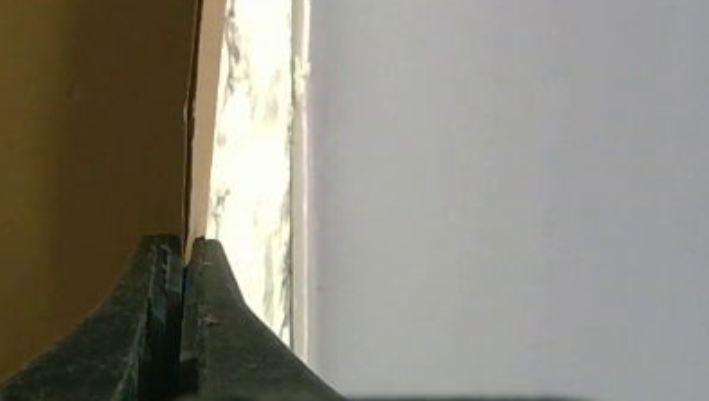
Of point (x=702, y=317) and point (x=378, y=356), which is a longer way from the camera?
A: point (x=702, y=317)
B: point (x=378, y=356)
B
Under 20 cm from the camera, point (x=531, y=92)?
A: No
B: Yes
A
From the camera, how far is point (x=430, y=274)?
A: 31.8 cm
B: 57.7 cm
B
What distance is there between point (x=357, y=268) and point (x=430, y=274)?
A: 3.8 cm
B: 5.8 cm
B
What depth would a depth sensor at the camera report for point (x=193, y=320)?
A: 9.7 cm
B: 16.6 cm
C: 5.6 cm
A
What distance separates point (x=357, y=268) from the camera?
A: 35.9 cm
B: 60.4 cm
B
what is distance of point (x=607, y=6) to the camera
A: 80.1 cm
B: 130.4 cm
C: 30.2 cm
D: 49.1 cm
D
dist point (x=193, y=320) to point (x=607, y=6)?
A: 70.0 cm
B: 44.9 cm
B
